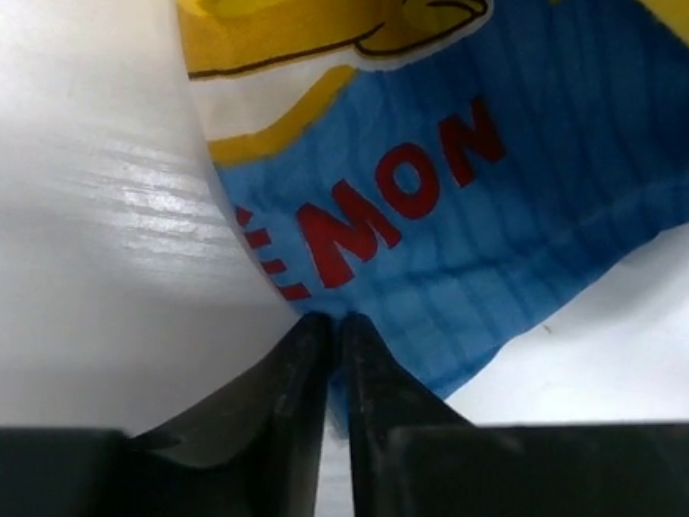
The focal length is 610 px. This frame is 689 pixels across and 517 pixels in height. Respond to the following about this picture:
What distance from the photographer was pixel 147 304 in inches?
4.88

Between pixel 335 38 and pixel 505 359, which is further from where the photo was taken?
pixel 505 359

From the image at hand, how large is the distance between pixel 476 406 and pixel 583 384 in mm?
43

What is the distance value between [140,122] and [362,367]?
0.063m

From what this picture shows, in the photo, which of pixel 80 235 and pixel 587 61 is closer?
pixel 80 235

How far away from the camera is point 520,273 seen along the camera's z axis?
0.554ft

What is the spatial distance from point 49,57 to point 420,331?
10.2 centimetres

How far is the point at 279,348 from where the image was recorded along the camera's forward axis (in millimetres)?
119

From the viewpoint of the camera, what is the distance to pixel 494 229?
0.538ft

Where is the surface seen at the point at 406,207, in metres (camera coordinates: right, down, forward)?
(0.015, -0.013, 0.151)

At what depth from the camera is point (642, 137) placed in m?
0.173

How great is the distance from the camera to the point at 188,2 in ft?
0.384

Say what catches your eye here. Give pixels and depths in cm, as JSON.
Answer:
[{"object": "cloth", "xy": [553, 157], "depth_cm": 16.6}]

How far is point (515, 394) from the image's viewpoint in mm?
180

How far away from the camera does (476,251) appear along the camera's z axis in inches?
6.40

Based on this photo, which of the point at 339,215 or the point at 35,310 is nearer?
the point at 35,310

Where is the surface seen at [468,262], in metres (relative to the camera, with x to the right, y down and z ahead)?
(0.033, 0.001, 0.162)

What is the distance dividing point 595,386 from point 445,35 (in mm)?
123
